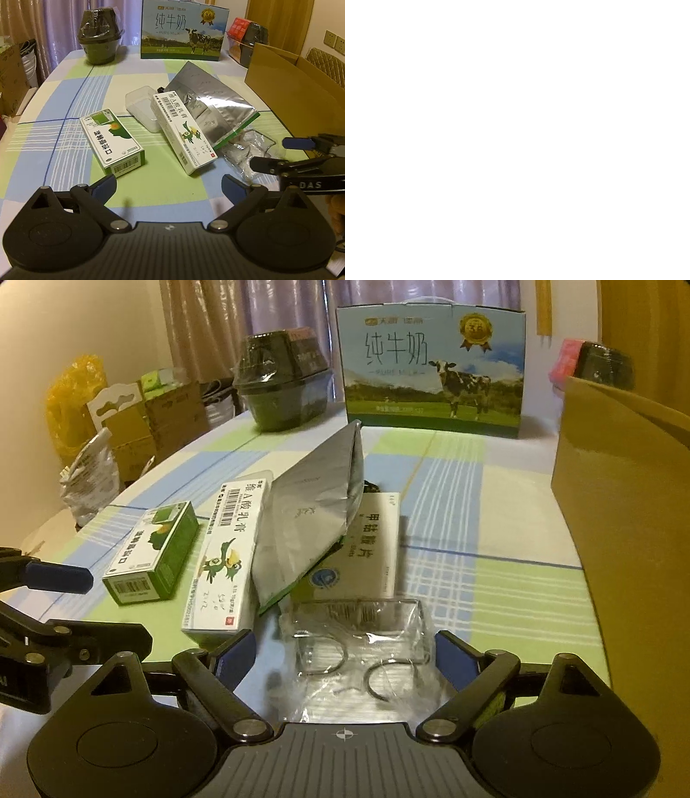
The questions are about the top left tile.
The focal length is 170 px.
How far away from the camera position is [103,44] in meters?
0.385

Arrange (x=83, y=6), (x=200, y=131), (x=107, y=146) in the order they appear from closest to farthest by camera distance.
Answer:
(x=107, y=146) < (x=200, y=131) < (x=83, y=6)

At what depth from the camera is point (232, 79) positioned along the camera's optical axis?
17.81 inches

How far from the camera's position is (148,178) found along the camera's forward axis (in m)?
0.214

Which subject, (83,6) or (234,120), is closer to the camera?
(234,120)

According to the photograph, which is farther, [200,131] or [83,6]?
[83,6]

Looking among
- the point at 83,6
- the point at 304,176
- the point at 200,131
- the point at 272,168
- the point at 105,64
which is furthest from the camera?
the point at 83,6

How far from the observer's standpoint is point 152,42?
45.6cm

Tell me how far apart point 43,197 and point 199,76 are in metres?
0.271

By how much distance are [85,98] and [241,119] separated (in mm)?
302

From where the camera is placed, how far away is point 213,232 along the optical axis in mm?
59

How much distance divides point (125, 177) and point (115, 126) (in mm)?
75

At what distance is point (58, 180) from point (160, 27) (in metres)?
0.468

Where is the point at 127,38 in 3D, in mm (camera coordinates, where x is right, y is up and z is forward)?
(-376, 847, 1221)

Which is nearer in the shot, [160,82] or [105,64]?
[160,82]

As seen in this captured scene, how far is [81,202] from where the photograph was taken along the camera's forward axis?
7.3 cm

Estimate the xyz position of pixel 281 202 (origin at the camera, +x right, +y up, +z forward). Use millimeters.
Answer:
(54, -31, 68)

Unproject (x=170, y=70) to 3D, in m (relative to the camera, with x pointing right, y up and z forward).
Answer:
(-0.006, 0.193, 0.447)

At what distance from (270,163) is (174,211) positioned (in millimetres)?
121

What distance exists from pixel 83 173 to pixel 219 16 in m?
0.550

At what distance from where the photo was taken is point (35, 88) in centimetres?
95.7

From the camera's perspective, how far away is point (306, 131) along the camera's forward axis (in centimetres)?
26.4

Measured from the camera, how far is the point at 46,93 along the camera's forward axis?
32.4 cm
